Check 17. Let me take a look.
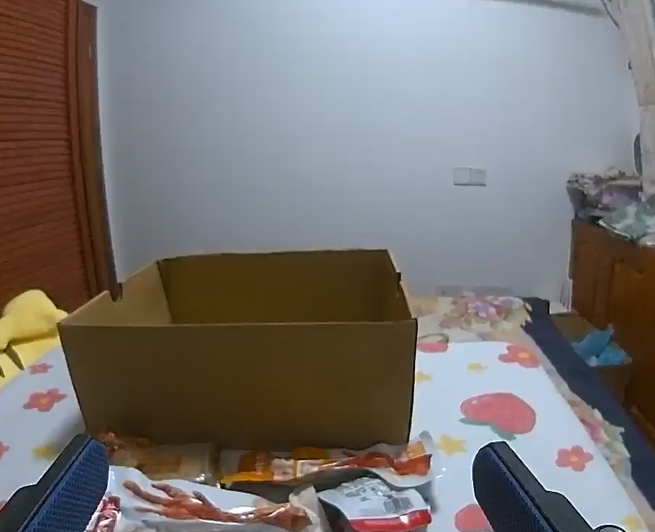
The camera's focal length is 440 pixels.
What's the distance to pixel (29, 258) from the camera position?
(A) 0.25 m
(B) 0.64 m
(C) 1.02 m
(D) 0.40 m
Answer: C
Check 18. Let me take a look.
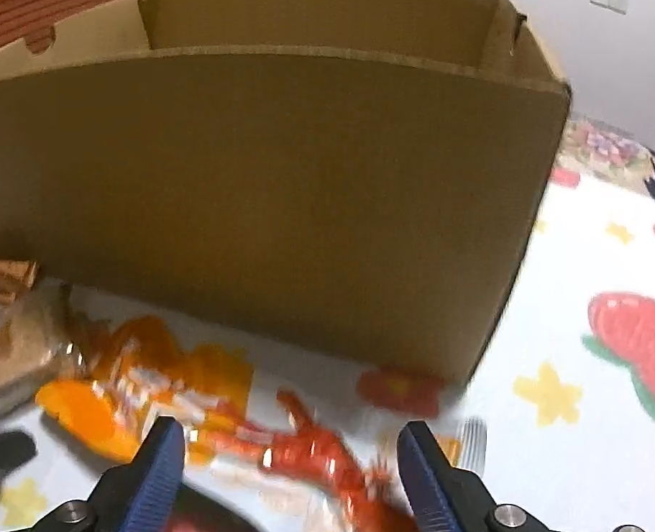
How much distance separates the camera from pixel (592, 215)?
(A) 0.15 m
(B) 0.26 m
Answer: B
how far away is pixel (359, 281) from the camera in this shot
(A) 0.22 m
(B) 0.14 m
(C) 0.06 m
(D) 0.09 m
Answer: B
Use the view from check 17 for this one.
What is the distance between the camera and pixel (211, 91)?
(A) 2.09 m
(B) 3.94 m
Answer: A
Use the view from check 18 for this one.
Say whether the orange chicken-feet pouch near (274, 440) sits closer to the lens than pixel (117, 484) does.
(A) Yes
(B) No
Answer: B
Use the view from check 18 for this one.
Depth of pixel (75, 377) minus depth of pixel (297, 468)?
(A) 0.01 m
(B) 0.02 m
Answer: B
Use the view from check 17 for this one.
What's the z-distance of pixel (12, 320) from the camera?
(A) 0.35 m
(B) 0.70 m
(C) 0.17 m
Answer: B
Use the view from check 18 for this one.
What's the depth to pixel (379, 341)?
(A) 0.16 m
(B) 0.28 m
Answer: A
